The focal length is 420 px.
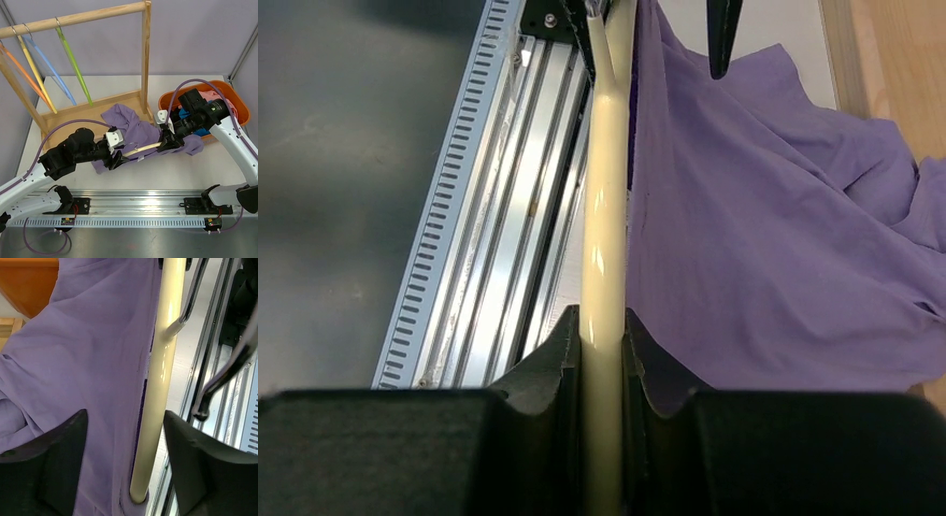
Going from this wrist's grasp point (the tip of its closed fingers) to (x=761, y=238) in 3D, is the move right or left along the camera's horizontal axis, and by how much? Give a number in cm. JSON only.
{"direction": "right", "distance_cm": 11.9}

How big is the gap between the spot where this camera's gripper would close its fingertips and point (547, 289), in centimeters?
27.4

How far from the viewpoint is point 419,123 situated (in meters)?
0.45

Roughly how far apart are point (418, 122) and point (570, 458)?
0.46 m

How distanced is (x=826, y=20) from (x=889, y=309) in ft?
1.01

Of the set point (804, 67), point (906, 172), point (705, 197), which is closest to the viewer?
point (705, 197)

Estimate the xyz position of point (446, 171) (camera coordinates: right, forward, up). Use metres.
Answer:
(-0.169, 0.443, 0.096)

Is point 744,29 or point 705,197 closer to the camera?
point 705,197

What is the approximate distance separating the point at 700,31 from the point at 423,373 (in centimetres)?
45.4

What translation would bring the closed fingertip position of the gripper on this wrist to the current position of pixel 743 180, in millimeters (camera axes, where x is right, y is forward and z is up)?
(109, 179, 83)

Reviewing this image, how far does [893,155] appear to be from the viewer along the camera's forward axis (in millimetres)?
355

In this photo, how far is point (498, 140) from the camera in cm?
44.4

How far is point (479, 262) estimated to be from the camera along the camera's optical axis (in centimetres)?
42.6

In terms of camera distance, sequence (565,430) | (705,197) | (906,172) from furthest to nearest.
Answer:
(906,172), (705,197), (565,430)

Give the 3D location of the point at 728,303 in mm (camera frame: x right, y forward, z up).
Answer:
(88, 304, -30)

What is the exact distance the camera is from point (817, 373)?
300 mm

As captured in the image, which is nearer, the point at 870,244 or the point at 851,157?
the point at 870,244

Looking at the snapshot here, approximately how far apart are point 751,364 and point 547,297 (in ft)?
0.67

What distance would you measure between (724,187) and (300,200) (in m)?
0.44

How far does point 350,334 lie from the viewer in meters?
0.43

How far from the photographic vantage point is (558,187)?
43.2cm

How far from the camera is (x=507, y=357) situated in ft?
1.35

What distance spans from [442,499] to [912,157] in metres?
0.45

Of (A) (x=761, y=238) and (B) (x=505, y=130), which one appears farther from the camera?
(B) (x=505, y=130)

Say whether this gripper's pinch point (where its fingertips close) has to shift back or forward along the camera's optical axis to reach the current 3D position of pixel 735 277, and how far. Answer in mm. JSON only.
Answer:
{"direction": "forward", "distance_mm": 157}

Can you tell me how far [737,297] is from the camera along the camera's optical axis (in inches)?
12.00

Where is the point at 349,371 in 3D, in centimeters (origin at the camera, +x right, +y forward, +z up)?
(-26.0, 42.0, -11.0)
